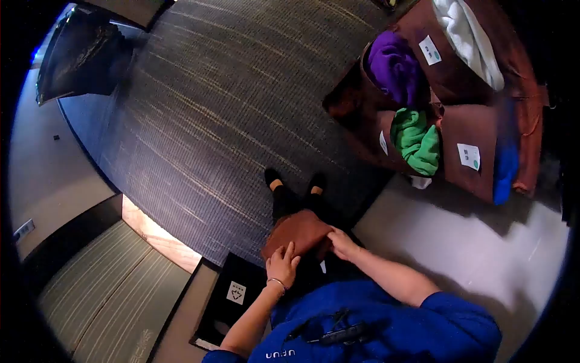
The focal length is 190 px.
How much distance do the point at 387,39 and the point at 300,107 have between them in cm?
73.0

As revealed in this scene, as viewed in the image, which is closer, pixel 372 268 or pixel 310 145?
pixel 372 268

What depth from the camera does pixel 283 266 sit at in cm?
45.5

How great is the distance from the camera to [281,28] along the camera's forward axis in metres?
0.819

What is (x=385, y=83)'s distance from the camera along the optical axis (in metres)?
0.287

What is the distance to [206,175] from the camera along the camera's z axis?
1058 mm

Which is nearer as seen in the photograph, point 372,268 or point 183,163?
point 372,268

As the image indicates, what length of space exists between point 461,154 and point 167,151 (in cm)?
137.3

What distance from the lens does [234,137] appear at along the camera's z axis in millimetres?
989

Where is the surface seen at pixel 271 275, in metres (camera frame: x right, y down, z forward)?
(-0.053, 0.255, 0.447)

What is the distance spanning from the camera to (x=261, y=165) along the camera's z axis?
3.393 feet

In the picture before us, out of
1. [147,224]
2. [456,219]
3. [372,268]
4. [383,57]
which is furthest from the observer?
[147,224]

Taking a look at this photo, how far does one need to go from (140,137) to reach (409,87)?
4.899 ft

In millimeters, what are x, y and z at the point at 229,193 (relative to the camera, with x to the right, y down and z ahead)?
(-374, 83, 1074)

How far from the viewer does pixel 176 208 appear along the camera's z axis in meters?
1.107

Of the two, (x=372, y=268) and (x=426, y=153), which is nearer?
(x=426, y=153)

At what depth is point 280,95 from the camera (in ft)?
3.064

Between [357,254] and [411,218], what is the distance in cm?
61.6

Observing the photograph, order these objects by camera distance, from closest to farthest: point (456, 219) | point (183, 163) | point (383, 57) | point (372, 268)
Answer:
point (383, 57), point (372, 268), point (456, 219), point (183, 163)

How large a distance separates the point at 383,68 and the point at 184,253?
63.28 inches

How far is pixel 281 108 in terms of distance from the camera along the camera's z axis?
95.3cm

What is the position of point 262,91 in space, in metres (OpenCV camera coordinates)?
(-0.157, -0.480, 0.924)

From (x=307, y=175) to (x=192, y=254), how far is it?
1.072 meters
